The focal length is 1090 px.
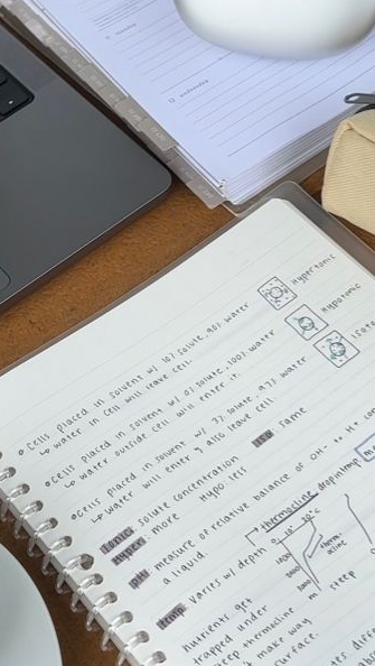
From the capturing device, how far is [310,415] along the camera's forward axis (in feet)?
1.44

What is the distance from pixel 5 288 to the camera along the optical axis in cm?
49

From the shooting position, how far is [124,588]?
1.32 feet

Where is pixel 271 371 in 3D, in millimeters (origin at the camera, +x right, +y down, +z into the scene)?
(35, 16, 452)

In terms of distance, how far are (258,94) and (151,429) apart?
0.19 metres

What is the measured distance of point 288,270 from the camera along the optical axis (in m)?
0.48

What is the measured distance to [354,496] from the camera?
1.37ft

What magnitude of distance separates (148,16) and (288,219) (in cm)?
15

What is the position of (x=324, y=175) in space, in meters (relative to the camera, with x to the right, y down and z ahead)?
(0.06, -0.07, 0.51)

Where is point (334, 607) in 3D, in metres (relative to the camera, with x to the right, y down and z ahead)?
(0.05, 0.10, 0.40)

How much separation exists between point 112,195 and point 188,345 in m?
0.10

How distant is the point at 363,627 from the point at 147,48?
312mm

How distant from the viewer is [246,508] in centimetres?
42

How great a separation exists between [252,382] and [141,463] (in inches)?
2.3

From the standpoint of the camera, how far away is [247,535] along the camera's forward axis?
16.2 inches

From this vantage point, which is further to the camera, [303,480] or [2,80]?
[2,80]

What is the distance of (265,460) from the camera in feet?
1.41

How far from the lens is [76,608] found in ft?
1.39

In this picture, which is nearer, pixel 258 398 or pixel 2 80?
pixel 258 398

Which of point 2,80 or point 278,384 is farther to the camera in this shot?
point 2,80

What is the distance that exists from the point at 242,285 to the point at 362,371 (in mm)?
67
